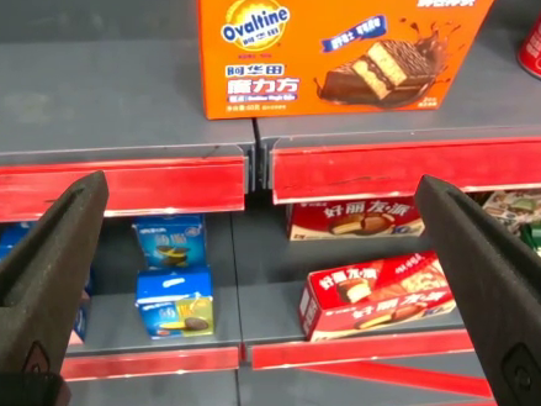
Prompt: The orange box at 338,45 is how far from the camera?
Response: approximately 10.5 inches

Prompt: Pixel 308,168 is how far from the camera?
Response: approximately 12.2 inches

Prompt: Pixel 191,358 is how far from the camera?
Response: approximately 21.9 inches

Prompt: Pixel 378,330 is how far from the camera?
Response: approximately 23.1 inches

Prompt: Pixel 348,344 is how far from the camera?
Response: approximately 23.1 inches

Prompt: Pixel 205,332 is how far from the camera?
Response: approximately 21.8 inches

